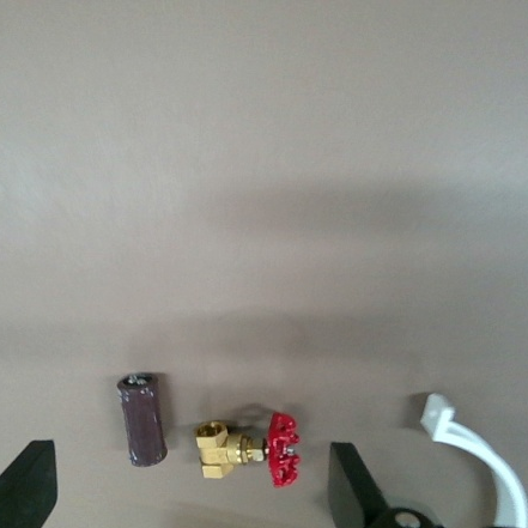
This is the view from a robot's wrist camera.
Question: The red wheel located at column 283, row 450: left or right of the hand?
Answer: Right.

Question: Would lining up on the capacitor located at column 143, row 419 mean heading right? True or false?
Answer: False.

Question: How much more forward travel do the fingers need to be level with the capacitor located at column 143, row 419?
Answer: Something like 16.3 centimetres.

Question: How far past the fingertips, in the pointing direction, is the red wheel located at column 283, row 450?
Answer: Around 14.8 centimetres to go.

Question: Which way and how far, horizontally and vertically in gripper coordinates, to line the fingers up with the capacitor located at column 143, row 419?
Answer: To line the gripper up with the capacitor located at column 143, row 419 in its own frame, it should move 4.6 centimetres to the left and 4.3 centimetres down.

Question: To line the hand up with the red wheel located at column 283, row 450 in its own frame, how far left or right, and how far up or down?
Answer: Move the gripper 5.2 centimetres to the right and 5.9 centimetres down.

